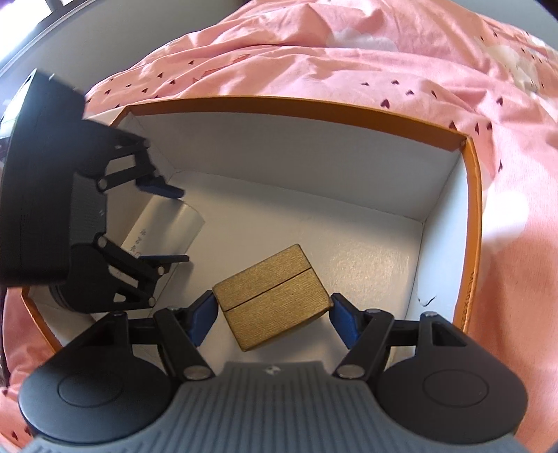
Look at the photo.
Operator: Estimate how far from the lens point (282, 104) is. A rough figure will do.
Robot: 16 cm from the camera.
Operator: Quick one: the small gold ribbed box at (272, 296) or point (210, 118), which is farther out from the camera?
Robot: I think point (210, 118).
Operator: Which is nearer to the camera, would you say: point (168, 140) or point (322, 141)?
Robot: Point (322, 141) sits closer.
Operator: Point (338, 70) is further than point (259, 248) by how much? A rough figure will do.
Robot: I'd say 8 cm.
Operator: From this vantage point, how far off is point (489, 202)? A rough figure will do.
Robot: Maybe 19 cm.
Operator: How much distance lies between the small gold ribbed box at (272, 296) and point (322, 141), point to point? A rough figure will do.
Robot: approx 11 cm
